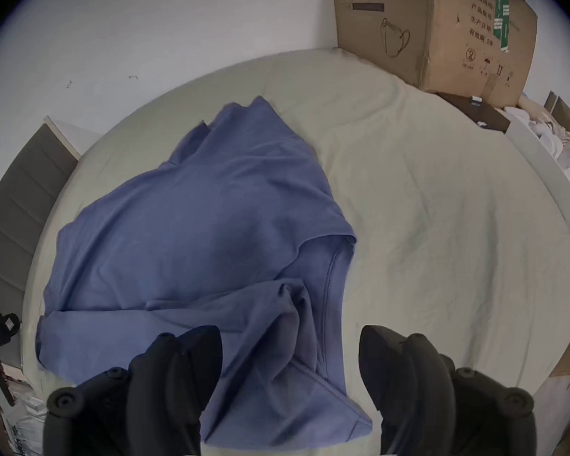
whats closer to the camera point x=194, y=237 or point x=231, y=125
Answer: point x=194, y=237
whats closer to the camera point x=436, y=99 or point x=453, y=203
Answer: point x=453, y=203
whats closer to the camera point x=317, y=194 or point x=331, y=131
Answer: point x=317, y=194
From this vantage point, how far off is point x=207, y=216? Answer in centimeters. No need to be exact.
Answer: 23
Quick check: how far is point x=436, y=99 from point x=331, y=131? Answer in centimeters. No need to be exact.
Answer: 33
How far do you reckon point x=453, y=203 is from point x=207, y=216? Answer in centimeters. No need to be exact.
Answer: 29
